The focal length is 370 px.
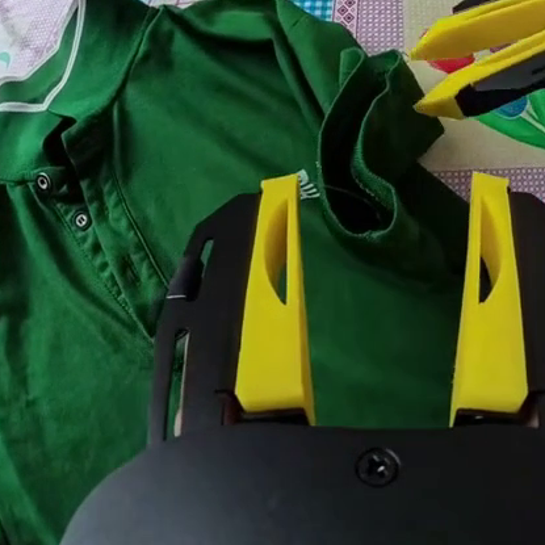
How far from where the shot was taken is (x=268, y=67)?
0.860 feet

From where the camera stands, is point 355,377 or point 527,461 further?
point 355,377

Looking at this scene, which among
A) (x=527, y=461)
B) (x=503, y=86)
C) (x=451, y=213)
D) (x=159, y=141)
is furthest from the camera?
(x=159, y=141)

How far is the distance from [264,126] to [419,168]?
4.74 inches

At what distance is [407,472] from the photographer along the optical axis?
51mm

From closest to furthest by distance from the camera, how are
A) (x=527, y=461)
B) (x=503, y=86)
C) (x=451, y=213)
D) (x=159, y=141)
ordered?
(x=527, y=461) → (x=503, y=86) → (x=451, y=213) → (x=159, y=141)

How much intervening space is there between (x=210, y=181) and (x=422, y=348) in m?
0.190

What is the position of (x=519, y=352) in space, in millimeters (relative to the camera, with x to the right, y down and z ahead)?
(48, 19, 64)

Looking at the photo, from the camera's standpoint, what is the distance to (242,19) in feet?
0.855

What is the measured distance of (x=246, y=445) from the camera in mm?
60

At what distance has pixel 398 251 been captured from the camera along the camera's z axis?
0.218 meters

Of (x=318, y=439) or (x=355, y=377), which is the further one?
(x=355, y=377)

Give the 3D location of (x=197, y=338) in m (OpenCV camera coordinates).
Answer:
(-0.017, 0.015, 0.086)

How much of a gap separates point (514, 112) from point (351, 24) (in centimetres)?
16.7

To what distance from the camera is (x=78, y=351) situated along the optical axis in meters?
0.273

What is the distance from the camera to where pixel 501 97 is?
125 mm

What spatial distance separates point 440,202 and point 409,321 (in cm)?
8.7

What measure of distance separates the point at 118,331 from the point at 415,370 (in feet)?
0.684

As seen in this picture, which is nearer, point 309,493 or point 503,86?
point 309,493

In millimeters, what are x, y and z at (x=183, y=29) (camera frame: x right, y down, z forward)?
(-87, -192, 266)

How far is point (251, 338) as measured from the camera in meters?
0.083

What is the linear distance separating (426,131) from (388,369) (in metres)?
0.169

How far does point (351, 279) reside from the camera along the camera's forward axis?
0.249m
